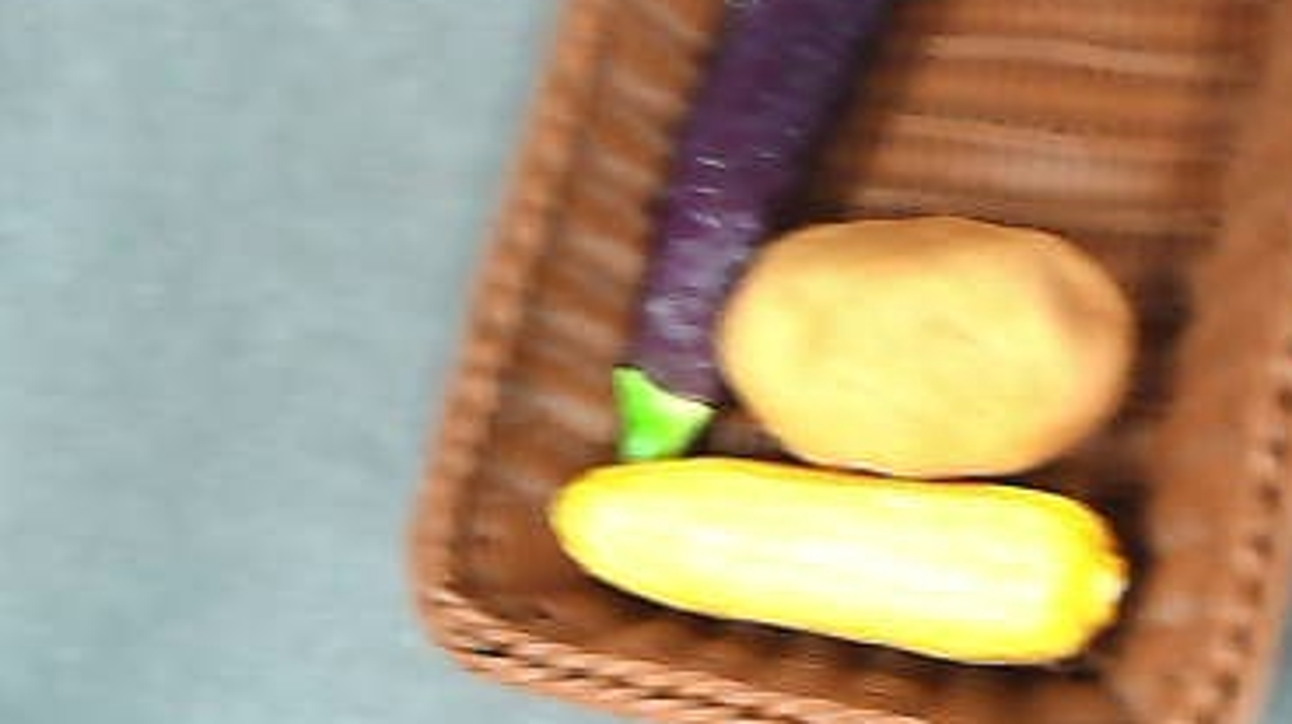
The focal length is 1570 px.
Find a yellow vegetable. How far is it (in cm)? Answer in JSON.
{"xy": [842, 557], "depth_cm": 35.0}
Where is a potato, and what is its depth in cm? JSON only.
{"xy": [929, 348], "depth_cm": 33.4}
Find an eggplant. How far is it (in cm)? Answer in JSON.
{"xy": [761, 68], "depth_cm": 38.4}
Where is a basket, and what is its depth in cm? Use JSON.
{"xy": [1279, 421], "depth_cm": 31.9}
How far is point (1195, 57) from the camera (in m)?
0.394
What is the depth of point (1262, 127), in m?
0.369
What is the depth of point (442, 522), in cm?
36.8
